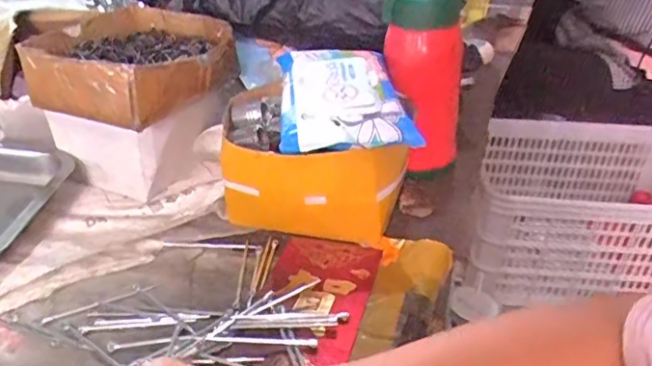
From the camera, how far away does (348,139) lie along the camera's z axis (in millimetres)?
438

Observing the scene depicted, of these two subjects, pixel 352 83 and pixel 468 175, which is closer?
pixel 352 83

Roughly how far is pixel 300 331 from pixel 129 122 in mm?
244

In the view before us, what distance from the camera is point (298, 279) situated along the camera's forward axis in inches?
18.26

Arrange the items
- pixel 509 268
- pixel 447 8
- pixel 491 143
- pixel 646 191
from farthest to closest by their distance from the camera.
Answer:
1. pixel 646 191
2. pixel 491 143
3. pixel 509 268
4. pixel 447 8

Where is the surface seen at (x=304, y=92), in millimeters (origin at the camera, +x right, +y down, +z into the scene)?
(-19, -78, 479)

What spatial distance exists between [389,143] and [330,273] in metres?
0.125

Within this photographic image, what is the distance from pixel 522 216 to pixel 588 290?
31.0 cm

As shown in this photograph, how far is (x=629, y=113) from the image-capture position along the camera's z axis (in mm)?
1798

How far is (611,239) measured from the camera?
1232mm

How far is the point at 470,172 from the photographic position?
3.495 feet

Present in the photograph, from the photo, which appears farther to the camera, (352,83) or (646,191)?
(646,191)

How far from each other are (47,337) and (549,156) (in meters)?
1.477

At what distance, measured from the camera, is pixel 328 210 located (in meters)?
0.488

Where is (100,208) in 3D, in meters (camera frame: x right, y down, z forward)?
(-0.231, 0.026, 0.564)

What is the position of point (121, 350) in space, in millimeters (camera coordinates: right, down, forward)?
(-153, 125, 411)

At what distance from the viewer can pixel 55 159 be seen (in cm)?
58.9

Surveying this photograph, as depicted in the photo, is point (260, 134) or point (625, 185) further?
point (625, 185)

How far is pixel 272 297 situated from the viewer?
440 mm

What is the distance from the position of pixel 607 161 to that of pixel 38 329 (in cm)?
161.0

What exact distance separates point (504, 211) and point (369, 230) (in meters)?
0.747

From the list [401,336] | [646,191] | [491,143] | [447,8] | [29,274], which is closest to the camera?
[401,336]

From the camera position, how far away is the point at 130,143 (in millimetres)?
548
